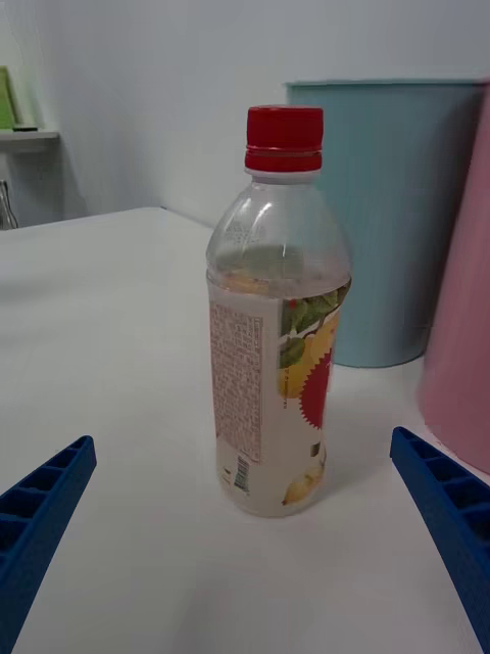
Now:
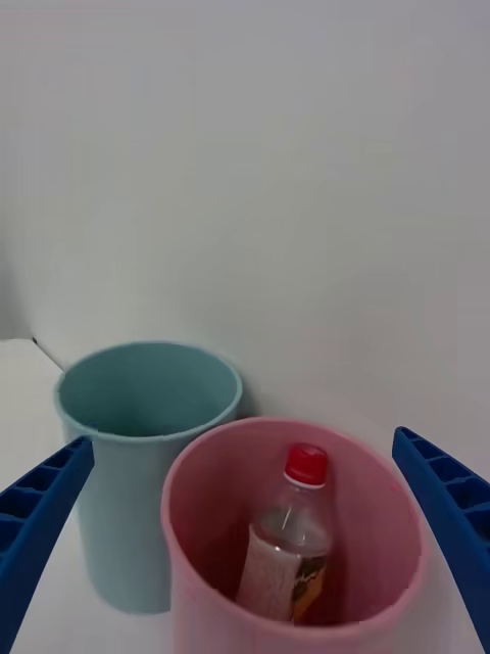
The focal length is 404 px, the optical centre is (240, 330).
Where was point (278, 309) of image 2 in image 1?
out of view
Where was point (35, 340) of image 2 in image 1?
[163, 207]
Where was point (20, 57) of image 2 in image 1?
out of view
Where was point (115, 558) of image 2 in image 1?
hidden
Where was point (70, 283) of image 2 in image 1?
[216, 107]
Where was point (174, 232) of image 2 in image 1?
out of view
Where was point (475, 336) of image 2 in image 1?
out of view
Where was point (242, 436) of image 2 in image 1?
out of view
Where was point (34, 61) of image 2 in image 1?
out of view
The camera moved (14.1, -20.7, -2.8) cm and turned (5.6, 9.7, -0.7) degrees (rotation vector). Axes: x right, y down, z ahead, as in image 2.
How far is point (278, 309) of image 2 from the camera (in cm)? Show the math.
In image 1: out of view, so can't triangulate
Depth by eye ≈ 35.2 cm
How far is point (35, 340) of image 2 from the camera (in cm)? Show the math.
In image 1: (163, 207)
Lens distortion: small
Corrected for the turn = (163, 207) rotated by (-5.6, -9.7, 0.7) degrees = (93, 243)
Disparity in y = 243 - 340 = -97 px
Pixels from centre = 243 - 330 = -87 px
Depth = (focal length · move down - pixels from centre · move ahead) / disparity = (404 · (-20.7) - (-87) · (-2.8)) / (-97) = (-8362.8 - 243.6) / (-97) = -8606.4 / (-97) = 88.7 cm
